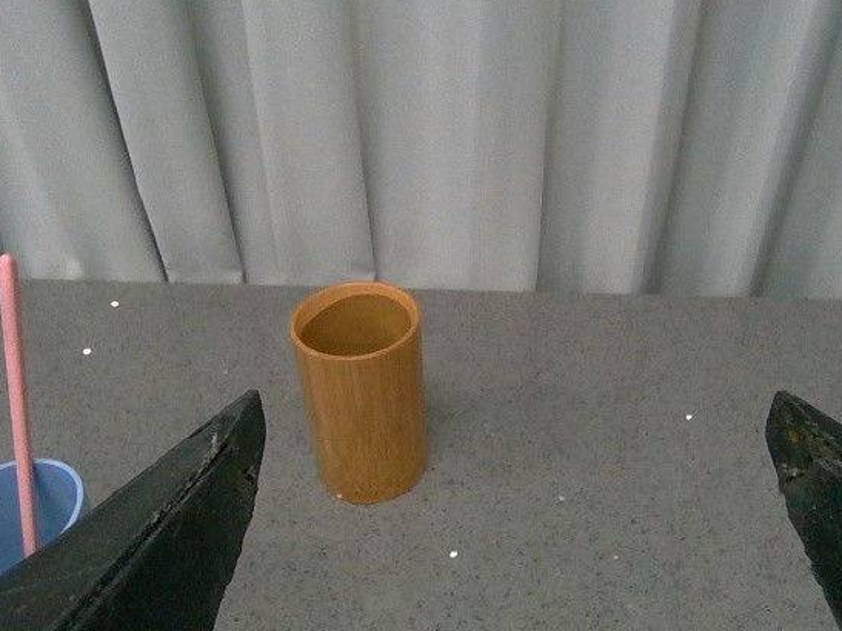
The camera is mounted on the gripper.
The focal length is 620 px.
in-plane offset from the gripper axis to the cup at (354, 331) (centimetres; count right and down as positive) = -7.7, 18.3
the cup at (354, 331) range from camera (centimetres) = 42.9
